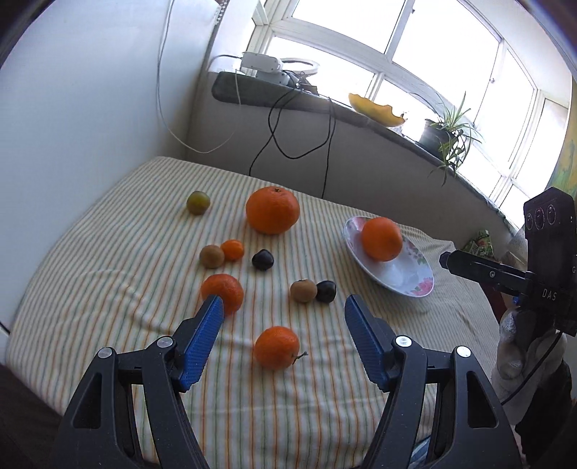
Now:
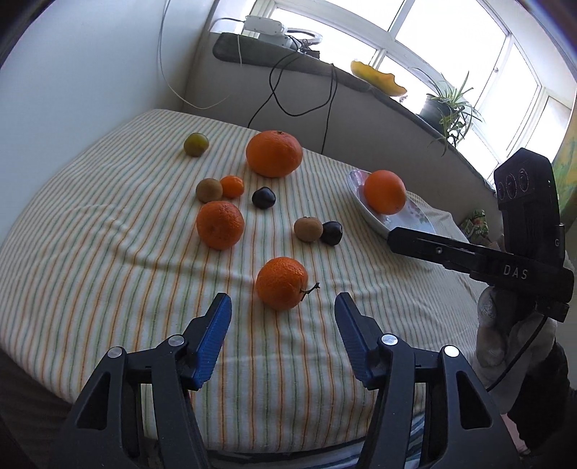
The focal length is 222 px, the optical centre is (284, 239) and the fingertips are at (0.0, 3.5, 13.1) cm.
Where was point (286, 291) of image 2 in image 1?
[279, 357]
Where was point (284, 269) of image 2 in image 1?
[278, 339]
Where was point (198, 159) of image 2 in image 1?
[201, 217]
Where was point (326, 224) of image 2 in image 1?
[320, 284]
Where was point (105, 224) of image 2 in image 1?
[119, 291]
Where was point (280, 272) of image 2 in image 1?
[274, 341]
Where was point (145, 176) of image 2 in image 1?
[152, 238]
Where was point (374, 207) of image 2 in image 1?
[372, 256]
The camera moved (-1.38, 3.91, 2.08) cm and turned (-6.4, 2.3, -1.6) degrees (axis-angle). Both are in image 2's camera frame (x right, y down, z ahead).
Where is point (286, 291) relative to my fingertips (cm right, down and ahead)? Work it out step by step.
In image 1: (279, 357)
Lens distortion: too large to triangulate
Estimated depth ≈ 14.1 cm
Right of the camera = (x - centre x) * depth / focal length = (286 - 284) * 14.1 / 222 = 0.1 cm
Down from the camera = (y - centre y) * depth / focal length = (291 - 239) * 14.1 / 222 = 3.3 cm
Offset = (right, down, depth) - fingertips = (0.1, 3.3, 14.1) - (0.0, 3.5, 13.1) = (0.1, -0.2, 1.0) cm
Between the fingers? maybe
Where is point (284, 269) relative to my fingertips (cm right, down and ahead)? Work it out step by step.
In image 1: (278, 339)
Lens distortion: too large to triangulate
Estimated depth ≈ 14.4 cm
Right of the camera = (x - centre x) * depth / focal length = (284 - 284) * 14.4 / 222 = 0.0 cm
Down from the camera = (y - centre y) * depth / focal length = (269 - 239) * 14.4 / 222 = 1.9 cm
Offset = (right, down, depth) - fingertips = (0.0, 1.9, 14.4) - (0.0, 3.5, 13.1) = (0.0, -1.6, 1.3) cm
Between the fingers? no
